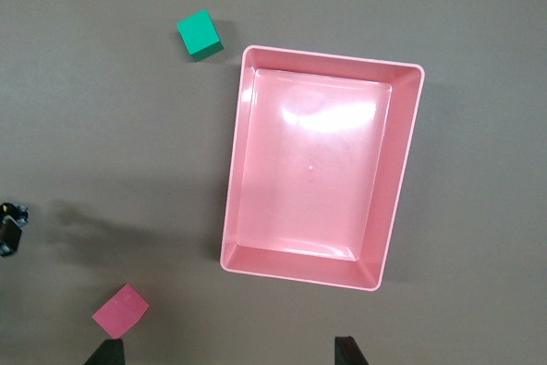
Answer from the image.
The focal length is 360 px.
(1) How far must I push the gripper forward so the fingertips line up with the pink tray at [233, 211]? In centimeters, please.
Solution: approximately 41.4 centimeters
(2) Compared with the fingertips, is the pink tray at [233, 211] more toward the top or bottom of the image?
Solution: top
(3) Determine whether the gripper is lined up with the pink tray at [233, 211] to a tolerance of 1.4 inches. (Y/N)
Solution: Y
